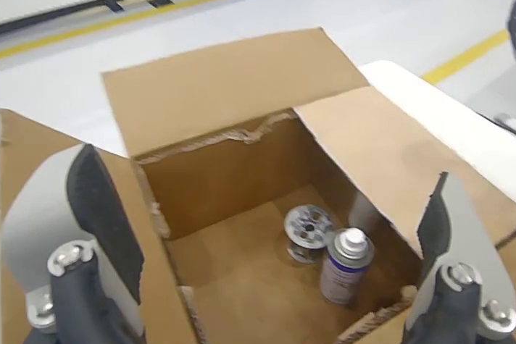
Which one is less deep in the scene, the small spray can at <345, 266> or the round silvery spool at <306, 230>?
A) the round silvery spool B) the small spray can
B) the small spray can
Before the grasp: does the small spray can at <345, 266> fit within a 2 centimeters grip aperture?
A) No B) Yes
A) No
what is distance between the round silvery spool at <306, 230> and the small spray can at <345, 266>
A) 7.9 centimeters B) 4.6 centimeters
A) 7.9 centimeters
